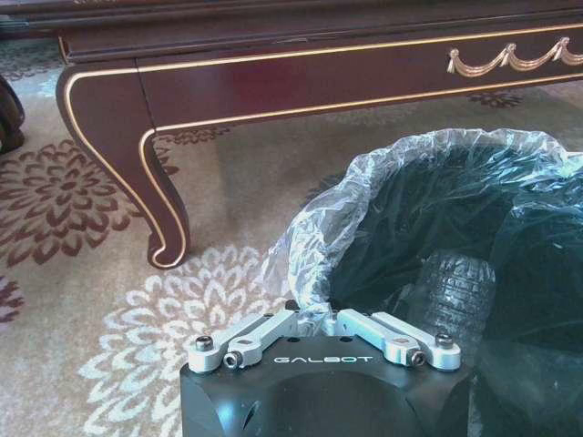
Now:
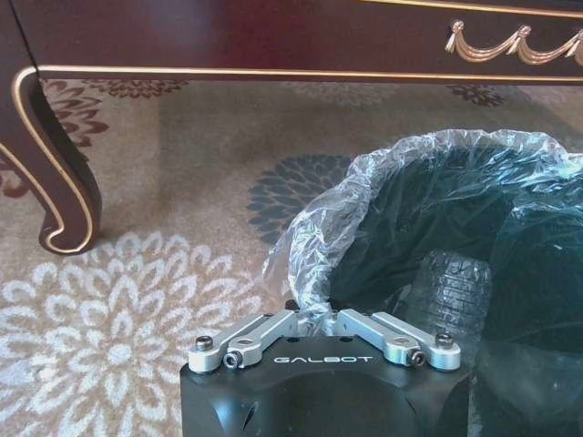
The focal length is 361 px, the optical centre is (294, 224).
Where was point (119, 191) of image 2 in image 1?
[197, 217]
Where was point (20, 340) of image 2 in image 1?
[146, 331]
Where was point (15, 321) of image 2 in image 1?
[140, 319]
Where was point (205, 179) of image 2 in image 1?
[263, 201]
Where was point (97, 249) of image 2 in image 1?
[188, 263]
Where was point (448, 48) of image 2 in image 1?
[449, 70]
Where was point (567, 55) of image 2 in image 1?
[553, 59]
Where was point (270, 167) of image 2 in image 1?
[314, 185]
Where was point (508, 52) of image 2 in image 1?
[501, 65]
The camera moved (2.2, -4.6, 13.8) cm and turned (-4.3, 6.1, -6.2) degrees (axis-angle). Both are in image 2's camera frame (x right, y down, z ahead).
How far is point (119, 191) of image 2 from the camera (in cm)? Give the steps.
Same point in image 1: (197, 217)
Lens distortion: small
Without the rotation = (197, 217) rotated by (4.3, -6.1, 6.2) degrees = (157, 176)
Shift in x = 157 - 119 = 38 px
Pixels from centre = 157 - 294 = -137 px
Depth = (focal length * move right - pixels from centre * move ahead) / shift = (361 * 2.2 - (-137) * 13.8) / 38 = (794.2 - (-1890.6)) / 38 = 2684.8 / 38 = 70.7 cm
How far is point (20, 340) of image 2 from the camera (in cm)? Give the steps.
Same point in image 1: (146, 331)
Lens distortion: small
Without the rotation = (146, 331) rotated by (4.3, -6.1, 6.2) degrees = (92, 288)
Shift in x = 92 - 20 = 72 px
Pixels from centre = 92 - 294 = -202 px
Depth = (focal length * move right - pixels from centre * move ahead) / shift = (361 * 2.2 - (-202) * 13.8) / 72 = (794.2 - (-2787.6)) / 72 = 3581.8 / 72 = 49.7 cm
